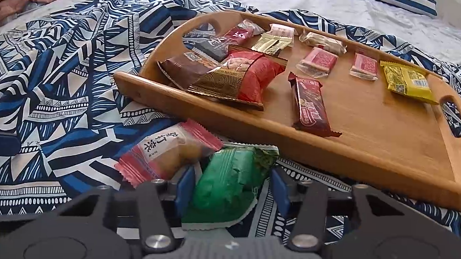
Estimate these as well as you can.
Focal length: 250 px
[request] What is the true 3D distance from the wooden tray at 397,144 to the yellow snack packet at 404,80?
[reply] 12.2 cm
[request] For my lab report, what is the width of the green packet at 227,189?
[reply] 3.2 cm
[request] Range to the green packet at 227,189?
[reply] 12.1 cm
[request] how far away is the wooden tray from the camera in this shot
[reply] 19.8 cm
